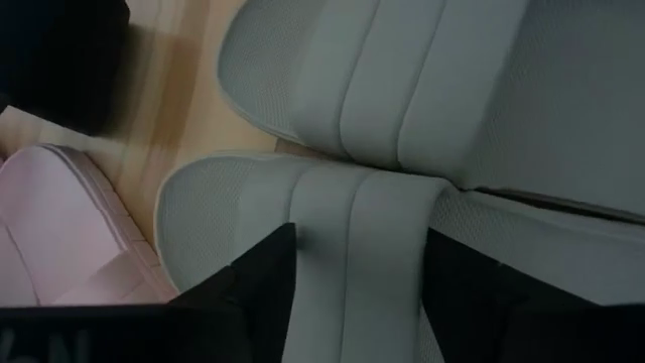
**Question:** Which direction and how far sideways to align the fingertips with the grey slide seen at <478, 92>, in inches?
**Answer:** 1.5 in right

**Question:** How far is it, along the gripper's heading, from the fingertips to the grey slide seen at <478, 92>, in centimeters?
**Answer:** 1.0 cm

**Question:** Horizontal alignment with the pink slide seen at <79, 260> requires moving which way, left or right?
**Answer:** left

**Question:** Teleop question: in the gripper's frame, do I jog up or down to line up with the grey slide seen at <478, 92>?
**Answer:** up

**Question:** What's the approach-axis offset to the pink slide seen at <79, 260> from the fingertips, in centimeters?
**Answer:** 10.7 cm

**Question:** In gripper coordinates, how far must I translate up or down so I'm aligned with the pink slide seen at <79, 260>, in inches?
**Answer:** 3.1 in down

